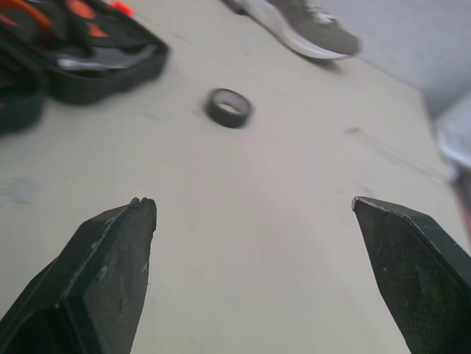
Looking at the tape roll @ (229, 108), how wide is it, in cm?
My estimate is 4.5 centimetres.

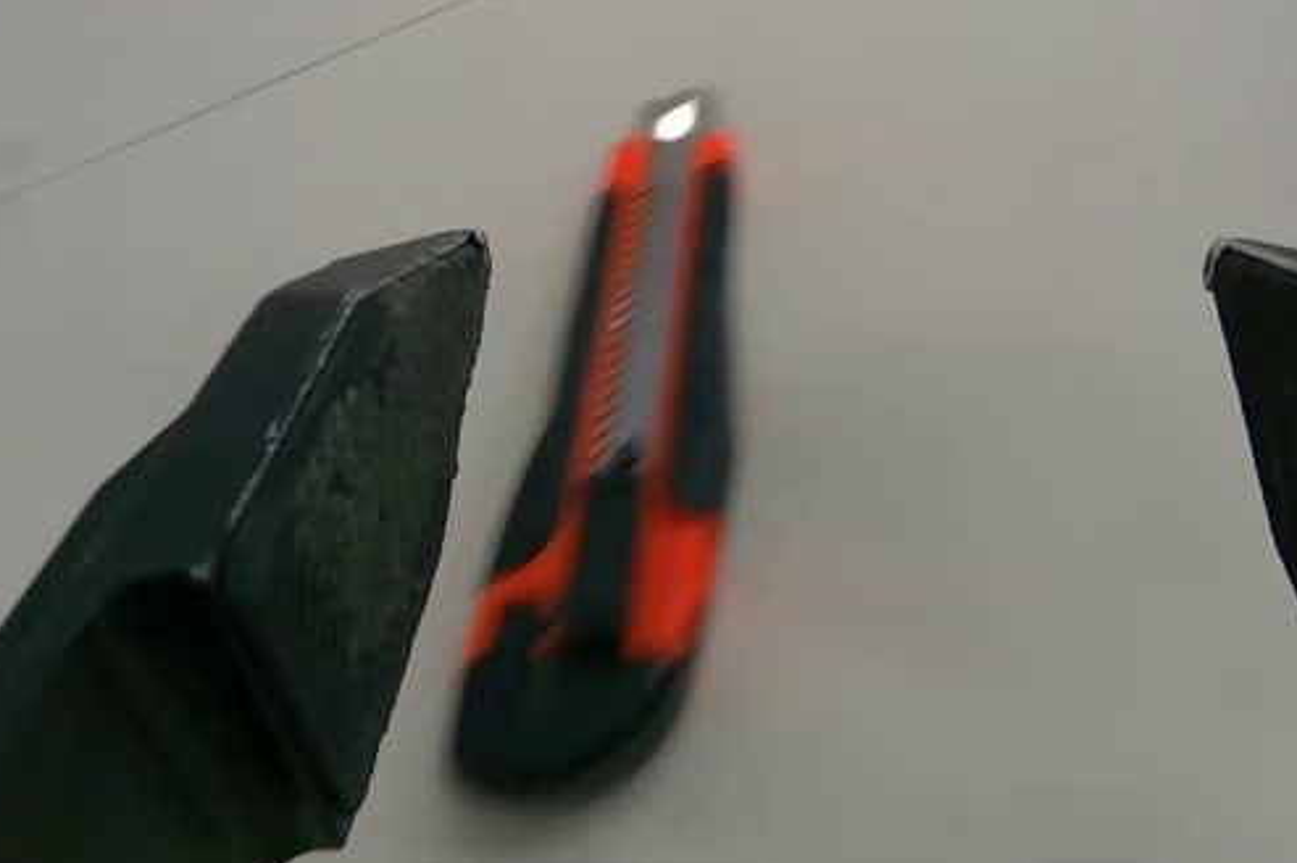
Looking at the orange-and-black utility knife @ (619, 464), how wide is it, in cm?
My estimate is 3.5 centimetres.

